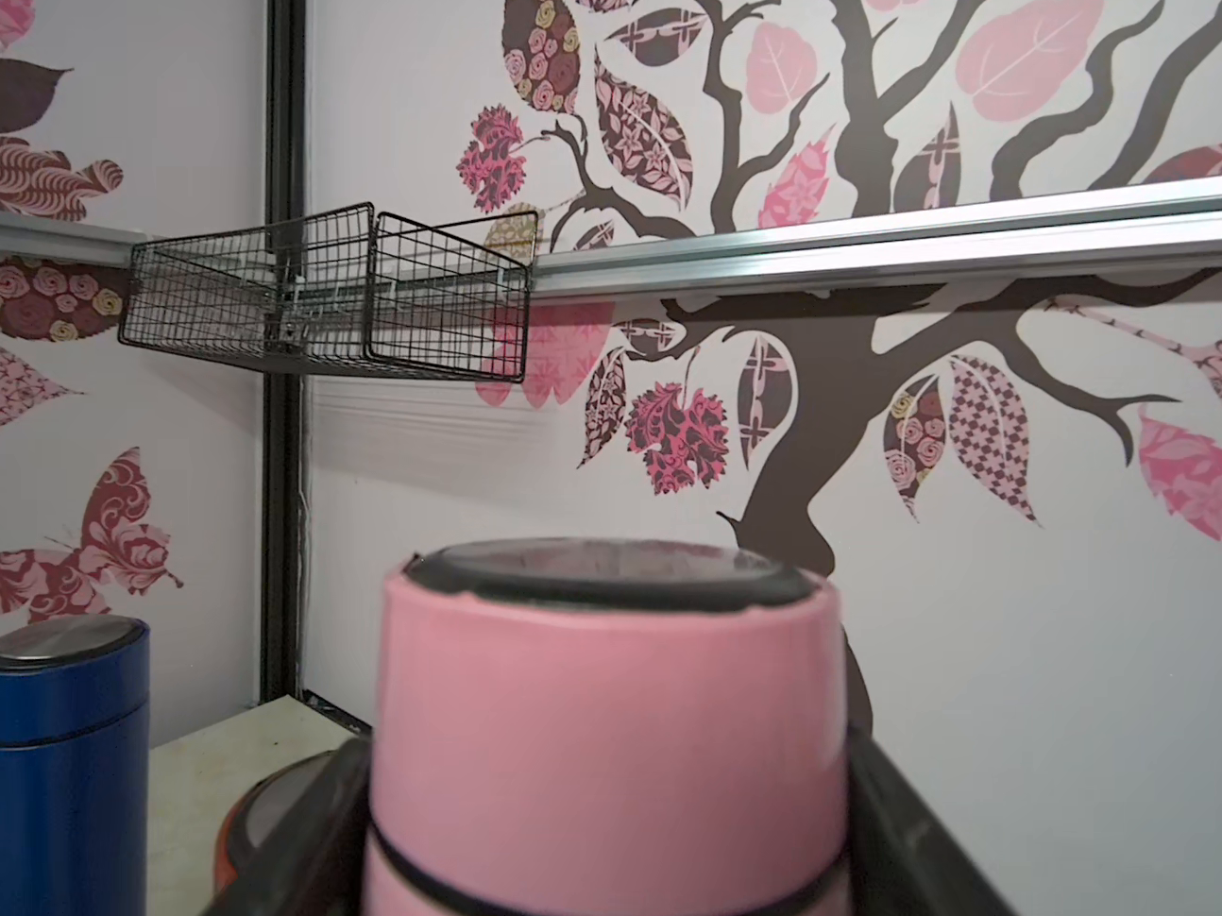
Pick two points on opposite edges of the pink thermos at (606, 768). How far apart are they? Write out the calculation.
Actual size ≈ 5.7 cm
Edge pixels: (370, 768), (846, 768)
Apparent size = 846 − 370 = 476 px
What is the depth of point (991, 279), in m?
0.372
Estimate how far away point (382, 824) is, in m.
0.074
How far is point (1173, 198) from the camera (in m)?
0.313
